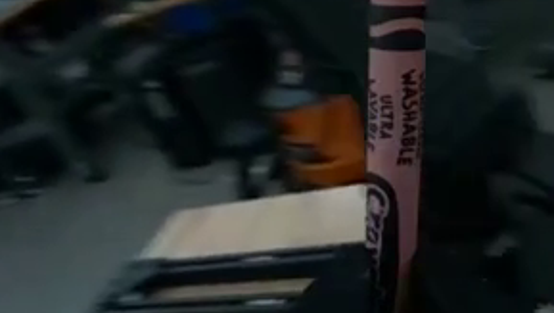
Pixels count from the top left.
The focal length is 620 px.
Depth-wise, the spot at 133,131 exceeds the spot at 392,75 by 392 centimetres.
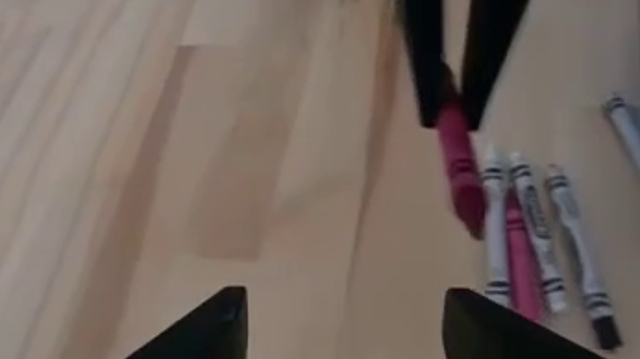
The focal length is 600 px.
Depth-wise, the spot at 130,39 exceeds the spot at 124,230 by 9 centimetres.
